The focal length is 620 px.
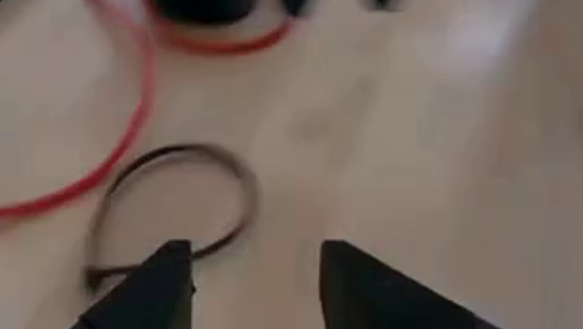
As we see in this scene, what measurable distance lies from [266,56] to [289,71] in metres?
0.02

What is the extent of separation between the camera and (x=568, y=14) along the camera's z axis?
38.7 centimetres

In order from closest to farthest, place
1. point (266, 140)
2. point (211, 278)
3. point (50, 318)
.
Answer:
point (50, 318) → point (211, 278) → point (266, 140)

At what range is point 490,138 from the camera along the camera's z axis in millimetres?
299

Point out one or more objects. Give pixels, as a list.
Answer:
- thin red wire (142,100)
- black zip tie (174,201)

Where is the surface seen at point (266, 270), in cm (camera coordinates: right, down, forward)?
(-1.0, 3.9, 23.0)

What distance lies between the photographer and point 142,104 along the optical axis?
0.27 metres

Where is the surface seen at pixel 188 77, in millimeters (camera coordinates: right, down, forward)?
(-52, -43, 303)

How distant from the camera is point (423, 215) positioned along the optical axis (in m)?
0.26

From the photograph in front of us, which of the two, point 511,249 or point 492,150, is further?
point 492,150

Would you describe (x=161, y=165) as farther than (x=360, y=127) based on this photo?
No

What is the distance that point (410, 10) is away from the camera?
0.37m

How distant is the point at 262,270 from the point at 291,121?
3.34 inches

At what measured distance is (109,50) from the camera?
310 mm

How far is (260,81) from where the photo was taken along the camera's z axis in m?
0.31

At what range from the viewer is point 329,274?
0.10 m

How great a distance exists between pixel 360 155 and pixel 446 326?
205 mm

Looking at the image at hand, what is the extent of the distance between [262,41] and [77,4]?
0.11 metres
